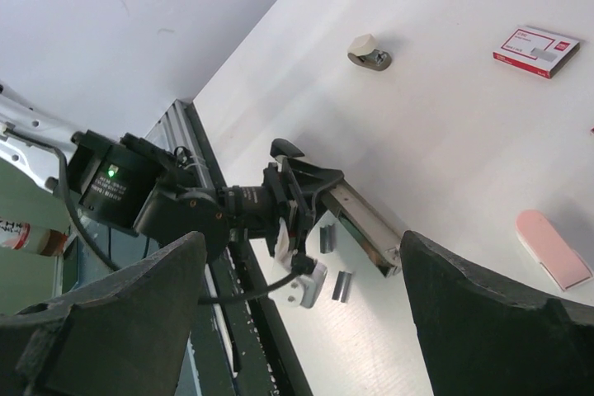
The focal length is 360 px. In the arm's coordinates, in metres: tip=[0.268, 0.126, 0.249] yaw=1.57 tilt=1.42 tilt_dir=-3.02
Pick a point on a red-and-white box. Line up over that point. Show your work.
Red-and-white box: at (538, 51)
Going straight down, the gripper lands at: (470, 314)
Gap right in the picture ≈ 0.123 m
Gap up in the picture ≈ 0.244 m
Picture right, in the arm's axes = (cos(yaw), sin(yaw)) = (cos(1.57), sin(1.57)) = (0.001, 1.000)
Picture up, in the arm's axes = (-sin(yaw), cos(yaw)) = (-1.000, 0.001)
Move = gap right × picture right + gap up × picture up = 0.123 × (0.001, 1.000) + 0.244 × (-1.000, 0.001) = (-0.244, 0.123) m
Goal = tip + move = (0.268, 0.126) + (-0.244, 0.123) = (0.024, 0.249) m
Distance to move = √((-0.244)² + 0.123²) = 0.273 m
Lined up before moving (within 0.02 m)? 0.273 ≥ 0.02, so no
